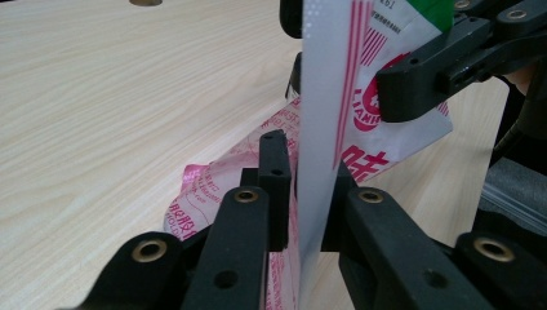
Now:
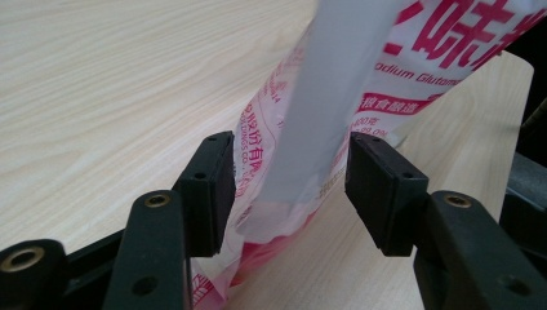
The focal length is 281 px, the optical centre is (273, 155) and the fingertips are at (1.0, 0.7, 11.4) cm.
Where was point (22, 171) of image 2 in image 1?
[21, 216]
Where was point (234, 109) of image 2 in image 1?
[217, 145]
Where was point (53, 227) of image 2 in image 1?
[47, 269]
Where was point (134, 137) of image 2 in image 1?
[124, 178]
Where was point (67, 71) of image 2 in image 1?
[64, 118]
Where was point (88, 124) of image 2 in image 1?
[82, 168]
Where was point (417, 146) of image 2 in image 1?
[391, 172]
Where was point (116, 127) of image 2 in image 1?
[108, 169]
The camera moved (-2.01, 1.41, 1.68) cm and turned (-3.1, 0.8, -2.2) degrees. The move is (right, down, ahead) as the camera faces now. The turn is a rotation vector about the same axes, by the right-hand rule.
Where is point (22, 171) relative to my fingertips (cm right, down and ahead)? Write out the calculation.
In image 1: (21, 216)
Lens distortion: small
With the camera's turn undone = (21, 216) rotated by (3.1, -0.8, 2.2) degrees = (14, 191)
Disparity in y = 191 − 171 = 20 px
Pixels from centre = 191 − 155 = 36 px
Depth = (focal length × move down − pixels from centre × move ahead) / disparity = (281 × 1.41 − 36 × 1.68) / 20 = (396.21 − 60.48) / 20 = 335.73 / 20 = 16.8 cm
Right of the camera ≈ -15.2 cm
Down from the camera ≈ 1.0 cm
Offset = (right, down, depth) − fingertips = (-15.2, 1.0, 16.8) − (1.0, 0.7, 11.4) = (-16.2, 0.3, 5.4) cm
Between the fingers? no
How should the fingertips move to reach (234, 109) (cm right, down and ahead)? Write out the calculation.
In image 1: (217, 145)
Lens distortion: small
With the camera's turn undone = (217, 145) rotated by (3.1, -0.8, 2.2) degrees = (213, 127)
Disparity in x = 213 − 234 = -21 px
Pixels from centre = 213 − 273 = -60 px
Depth = (focal length × move right − pixels from centre × move ahead) / disparity = (281 × (-2.01) − (-60) × 1.68) / (-21) = (-564.81 − (-100.8)) / (-21) = -464.01 / (-21) = 22.1 cm
Right of the camera = (x − centre x) × depth / focal length = (234 − 273) × 22.1 / 281 = -3.1 cm
Down from the camera = (y − centre y) × depth / focal length = (109 − 155) × 22.1 / 281 = -3.6 cm
Offset = (right, down, depth) − fingertips = (-3.1, -3.6, 22.1) − (1.0, 0.7, 11.4) = (-4.1, -4.3, 10.7) cm
Between the fingers? no
